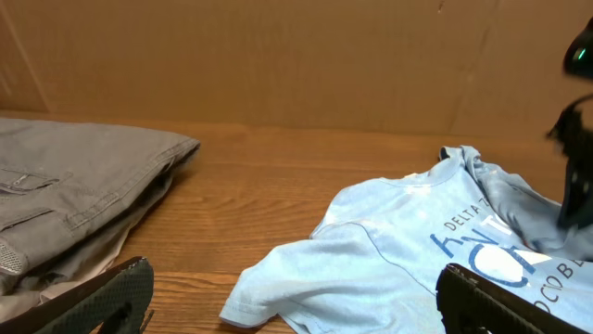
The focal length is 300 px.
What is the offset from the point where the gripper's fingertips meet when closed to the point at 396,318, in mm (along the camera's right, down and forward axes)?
(87, 99, 169)

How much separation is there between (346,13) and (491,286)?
20.48 inches

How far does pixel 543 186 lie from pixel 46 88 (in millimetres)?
898

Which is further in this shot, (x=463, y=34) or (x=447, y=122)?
(x=447, y=122)

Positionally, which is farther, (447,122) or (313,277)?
(447,122)

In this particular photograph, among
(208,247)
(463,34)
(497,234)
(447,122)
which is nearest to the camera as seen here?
(208,247)

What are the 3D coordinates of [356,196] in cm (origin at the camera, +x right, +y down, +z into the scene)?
(7.7, 3.7, 40.4)

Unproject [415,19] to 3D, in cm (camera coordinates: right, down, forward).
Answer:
(20.2, -25.5, 51.4)

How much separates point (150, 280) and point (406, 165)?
0.48m

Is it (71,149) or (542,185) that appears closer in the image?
(71,149)

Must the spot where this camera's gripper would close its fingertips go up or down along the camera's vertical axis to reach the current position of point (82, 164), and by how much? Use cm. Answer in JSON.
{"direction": "up", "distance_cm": 3.7}

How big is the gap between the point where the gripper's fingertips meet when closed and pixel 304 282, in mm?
184

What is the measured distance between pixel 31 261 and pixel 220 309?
0.14 meters

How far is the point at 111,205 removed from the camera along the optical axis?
268mm

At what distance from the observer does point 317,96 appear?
23.14 inches

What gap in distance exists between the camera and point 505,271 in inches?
12.48

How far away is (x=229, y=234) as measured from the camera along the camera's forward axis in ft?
1.11

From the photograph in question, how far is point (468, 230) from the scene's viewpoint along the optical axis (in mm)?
371

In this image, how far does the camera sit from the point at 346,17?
508 mm

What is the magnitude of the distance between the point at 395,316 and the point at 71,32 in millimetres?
643

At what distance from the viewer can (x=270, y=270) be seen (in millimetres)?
275

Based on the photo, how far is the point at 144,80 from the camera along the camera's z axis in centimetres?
55.8

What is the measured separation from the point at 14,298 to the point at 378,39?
22.36 inches

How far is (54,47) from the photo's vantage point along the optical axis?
20.50 inches

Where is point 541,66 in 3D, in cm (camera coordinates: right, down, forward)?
(46.5, -19.5, 56.9)

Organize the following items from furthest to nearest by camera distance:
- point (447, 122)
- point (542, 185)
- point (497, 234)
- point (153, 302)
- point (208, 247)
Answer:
1. point (447, 122)
2. point (542, 185)
3. point (497, 234)
4. point (208, 247)
5. point (153, 302)

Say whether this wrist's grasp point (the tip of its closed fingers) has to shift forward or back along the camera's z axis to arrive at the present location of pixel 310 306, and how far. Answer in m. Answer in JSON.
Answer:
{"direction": "forward", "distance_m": 0.165}
